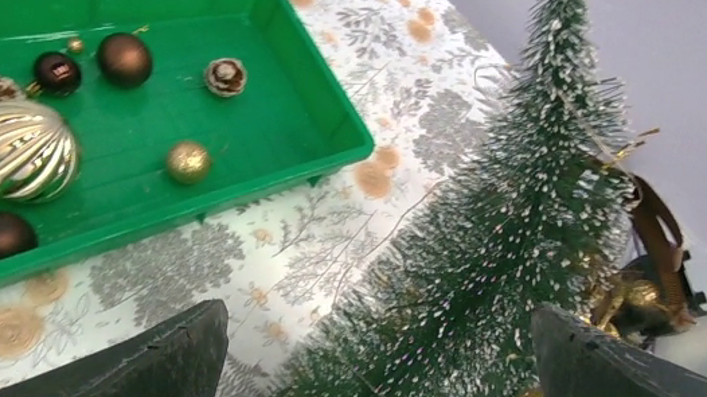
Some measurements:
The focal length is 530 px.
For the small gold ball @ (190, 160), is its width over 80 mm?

Nope

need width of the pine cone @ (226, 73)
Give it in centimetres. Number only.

3.9

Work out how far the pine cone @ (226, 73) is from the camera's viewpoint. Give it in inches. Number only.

20.2

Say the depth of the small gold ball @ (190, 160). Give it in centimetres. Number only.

45.9

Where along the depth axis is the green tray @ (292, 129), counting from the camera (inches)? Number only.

22.3

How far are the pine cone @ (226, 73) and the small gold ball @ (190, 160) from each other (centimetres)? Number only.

11.0

